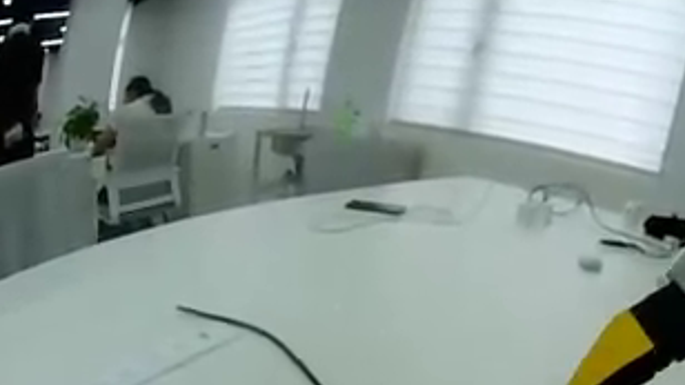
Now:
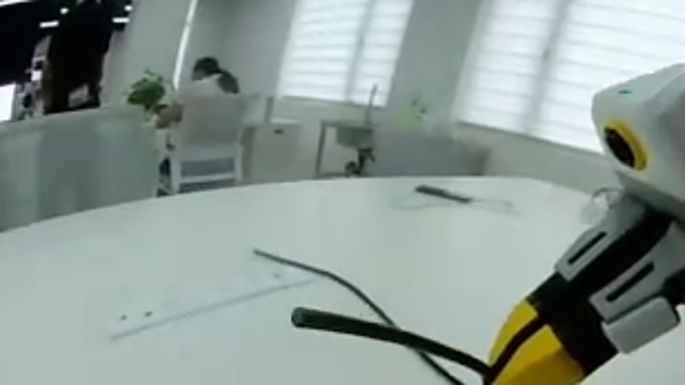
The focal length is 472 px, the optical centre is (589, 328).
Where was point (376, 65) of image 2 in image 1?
[308, 69]
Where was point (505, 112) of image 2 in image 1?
[440, 108]
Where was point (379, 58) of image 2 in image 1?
[310, 62]
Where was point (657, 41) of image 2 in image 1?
[591, 25]
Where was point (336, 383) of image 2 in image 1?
out of view
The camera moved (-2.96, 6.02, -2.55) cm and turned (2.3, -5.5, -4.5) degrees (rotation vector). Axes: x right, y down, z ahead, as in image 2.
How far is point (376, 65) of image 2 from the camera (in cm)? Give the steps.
Same point in image 1: (308, 69)
Lens distortion: too large to triangulate
Depth by eye ≈ 309.7 cm
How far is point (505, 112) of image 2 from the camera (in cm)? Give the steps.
Same point in image 1: (440, 108)
Lens distortion: too large to triangulate
Depth by eye ≈ 275.0 cm
